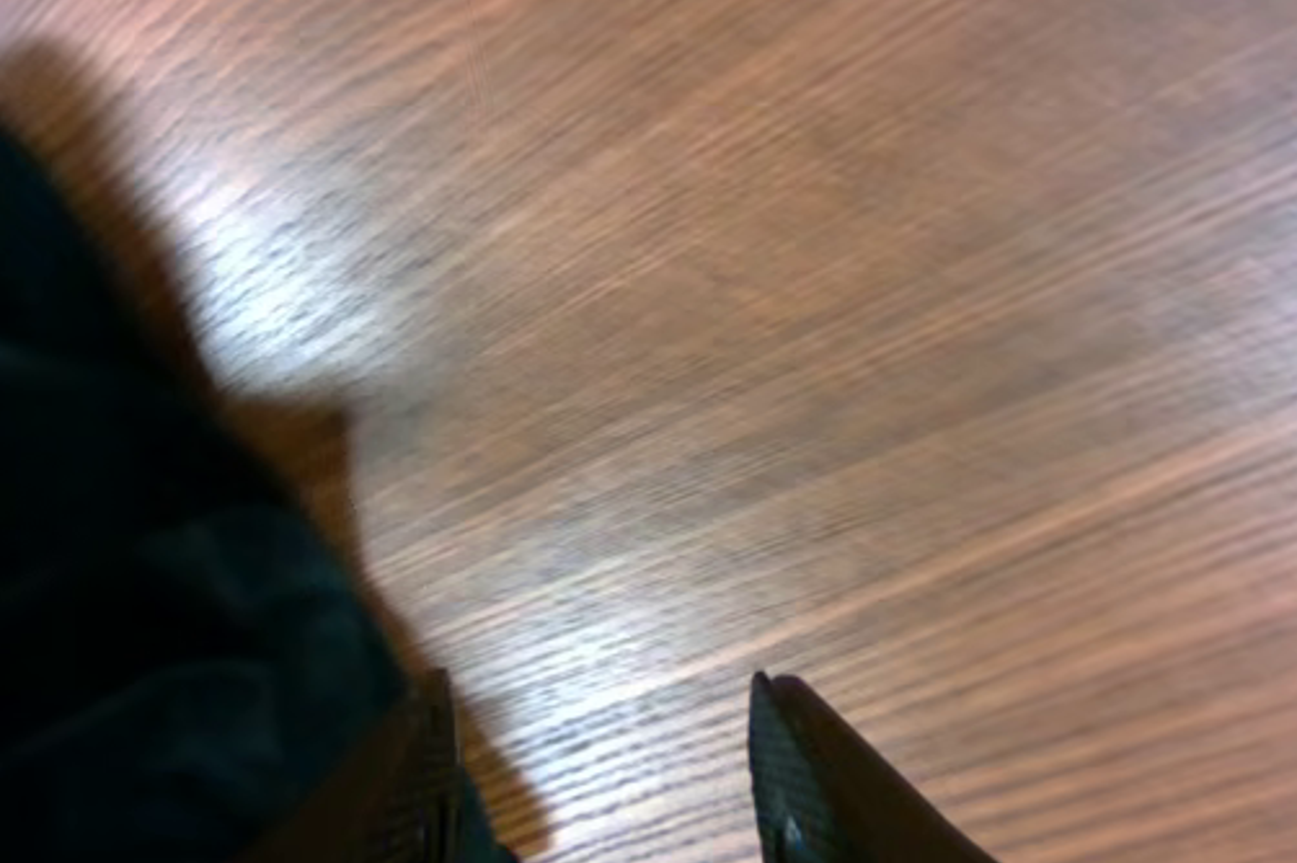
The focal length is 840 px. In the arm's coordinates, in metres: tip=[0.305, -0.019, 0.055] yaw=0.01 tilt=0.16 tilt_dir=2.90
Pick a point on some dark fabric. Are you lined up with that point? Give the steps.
Dark fabric: pixel (99, 662)
Where the gripper would land: (680, 456)
Gap right in the image ~ -0.120 m
Gap up in the image ~ -0.050 m
Image right, in the arm's axes = (cos(yaw), sin(yaw)) = (cos(0.01), sin(0.01)) = (1.000, 0.010)
Image up, in the arm's axes = (-sin(yaw), cos(yaw)) = (-0.010, 1.000)
Move = gap right * image right + gap up * image up = -0.120 * (1.000, 0.010) + (-0.050) * (-0.010, 1.000) = (-0.119, -0.051) m
New position = tip + move = (0.305, -0.019) + (-0.119, -0.051) = (0.186, -0.070) m
Length of the move = sqrt((-0.119)**2 + (-0.051)**2) = 0.129 m
Lined up (within 0.02 m)? 0.129 >= 0.02, so no
